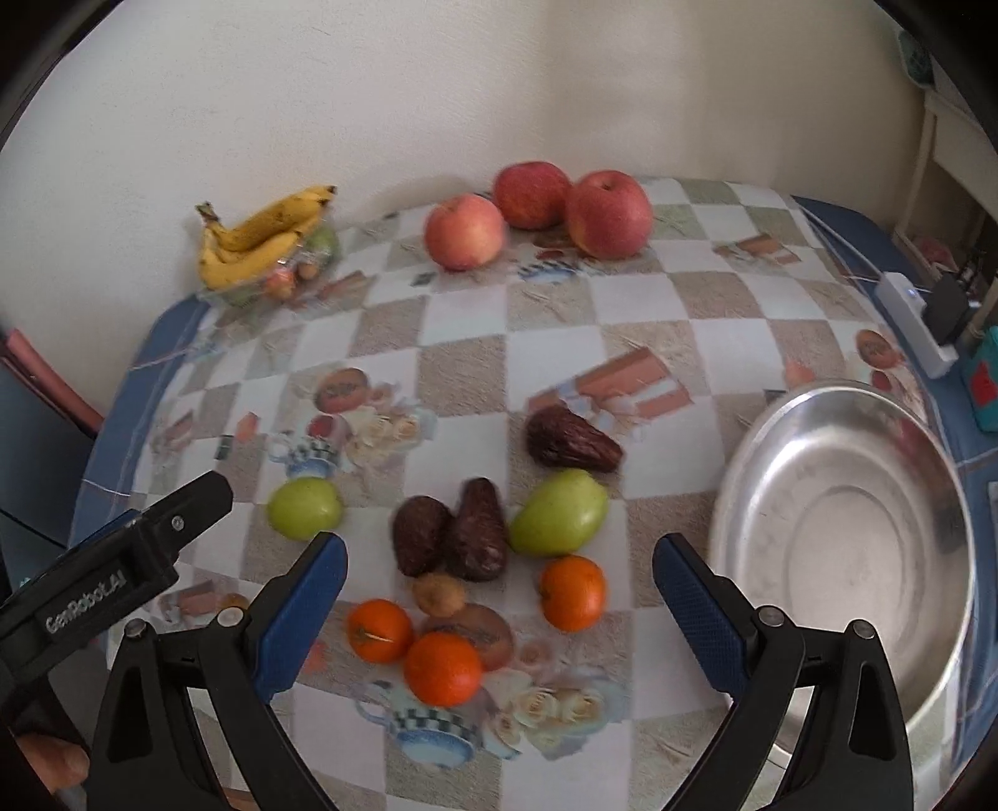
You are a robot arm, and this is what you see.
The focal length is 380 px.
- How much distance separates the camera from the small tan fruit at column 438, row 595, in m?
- The camera is 0.178 m from the small tan fruit at column 438, row 595.
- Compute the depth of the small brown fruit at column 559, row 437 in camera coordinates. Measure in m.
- Its depth is about 0.200 m.
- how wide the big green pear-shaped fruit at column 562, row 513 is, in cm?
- About 4.9 cm across.
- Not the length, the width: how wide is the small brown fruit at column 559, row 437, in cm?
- Around 2.9 cm across.
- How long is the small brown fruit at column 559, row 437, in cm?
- close to 5.2 cm
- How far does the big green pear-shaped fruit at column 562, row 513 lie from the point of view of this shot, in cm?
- Its depth is about 17.6 cm.
